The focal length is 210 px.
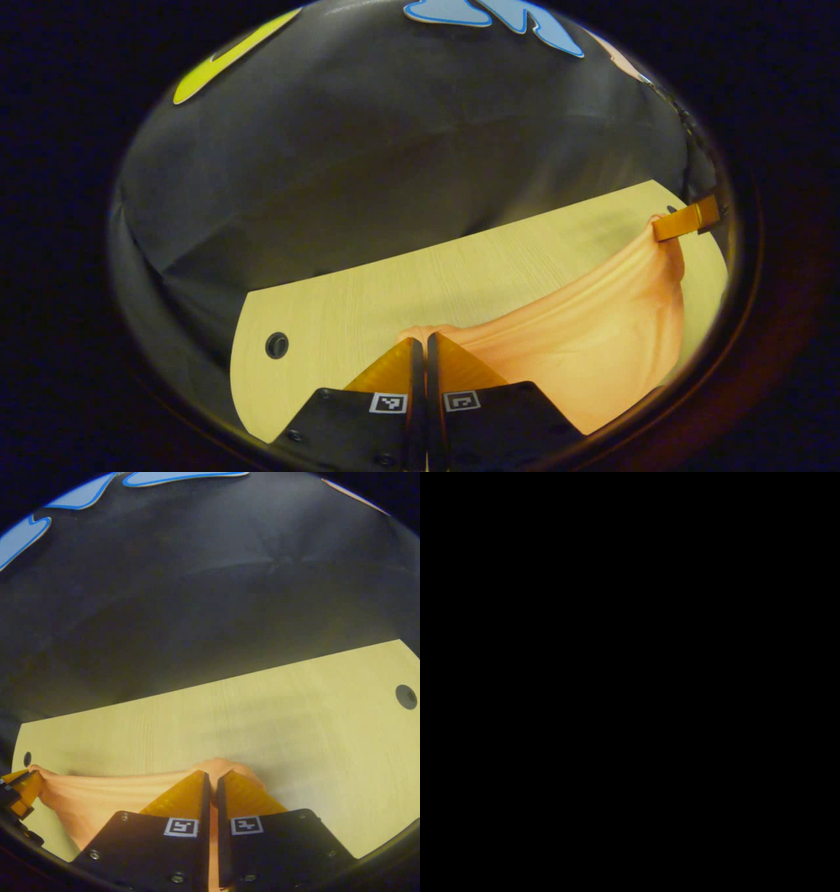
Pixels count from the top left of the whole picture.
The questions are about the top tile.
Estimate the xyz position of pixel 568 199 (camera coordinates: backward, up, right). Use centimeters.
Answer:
(-39.2, 10.8, 35.1)

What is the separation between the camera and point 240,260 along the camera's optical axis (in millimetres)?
338

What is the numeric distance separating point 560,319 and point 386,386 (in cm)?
21.7

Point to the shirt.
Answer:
(590, 334)

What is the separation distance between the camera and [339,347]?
0.258 metres

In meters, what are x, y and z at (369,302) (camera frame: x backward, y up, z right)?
(-0.315, -0.112, -0.080)

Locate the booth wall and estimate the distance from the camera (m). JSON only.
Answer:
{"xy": [367, 150], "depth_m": 0.274}

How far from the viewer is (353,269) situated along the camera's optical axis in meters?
0.380

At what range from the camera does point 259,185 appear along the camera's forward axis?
261mm

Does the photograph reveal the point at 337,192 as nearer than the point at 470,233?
Yes

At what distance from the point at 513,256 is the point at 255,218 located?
1.510 ft

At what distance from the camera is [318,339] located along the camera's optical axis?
0.271m

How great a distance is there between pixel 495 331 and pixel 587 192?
0.463 meters

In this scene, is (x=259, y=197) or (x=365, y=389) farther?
(x=259, y=197)

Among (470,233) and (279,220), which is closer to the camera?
(279,220)

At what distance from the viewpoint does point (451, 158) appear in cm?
30.7

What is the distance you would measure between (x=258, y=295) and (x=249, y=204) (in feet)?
0.835

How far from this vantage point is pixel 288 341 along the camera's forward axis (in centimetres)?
27.0

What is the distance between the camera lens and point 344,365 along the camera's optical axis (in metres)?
0.231

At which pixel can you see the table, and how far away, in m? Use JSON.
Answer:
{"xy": [367, 295], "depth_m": 0.327}
